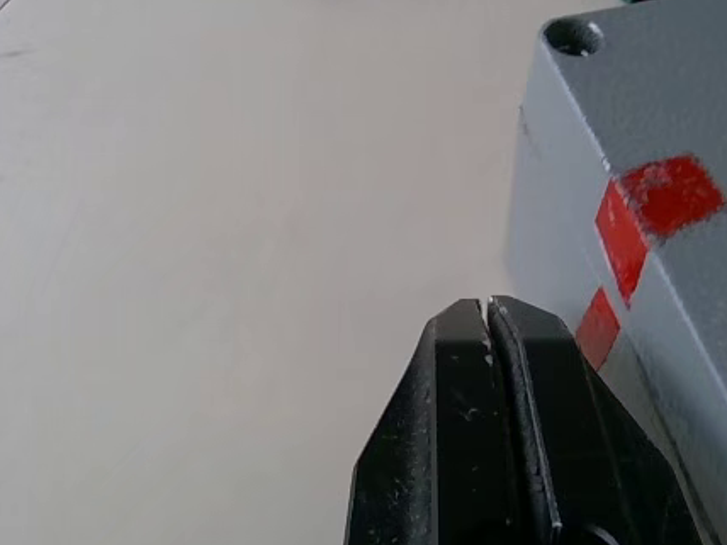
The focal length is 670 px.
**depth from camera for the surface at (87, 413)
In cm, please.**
The depth is 12.1 centimeters.

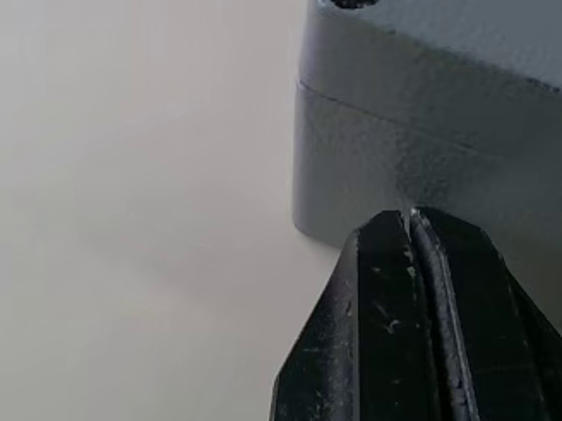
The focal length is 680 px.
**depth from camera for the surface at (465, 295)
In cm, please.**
The depth is 7.2 centimeters.

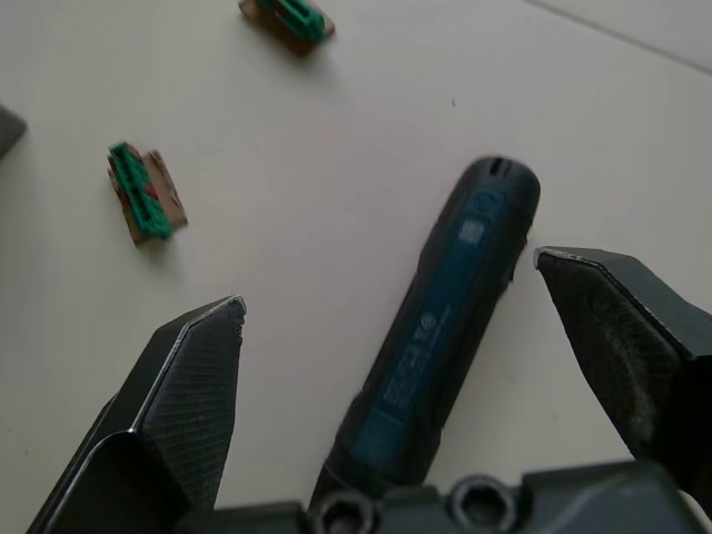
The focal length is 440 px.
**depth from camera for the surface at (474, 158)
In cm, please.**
The depth is 19.9 centimeters.

